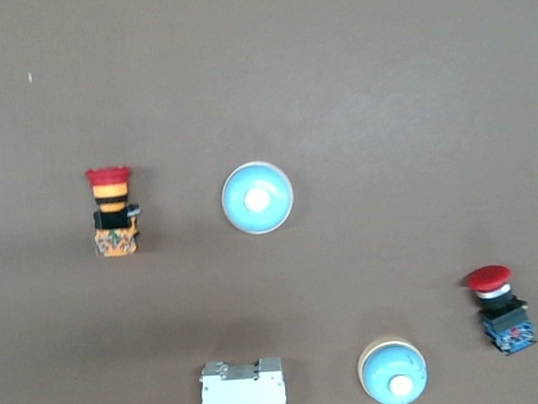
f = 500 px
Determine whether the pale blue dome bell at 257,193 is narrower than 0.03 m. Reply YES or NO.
NO
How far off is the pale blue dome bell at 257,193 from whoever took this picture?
About 0.422 m
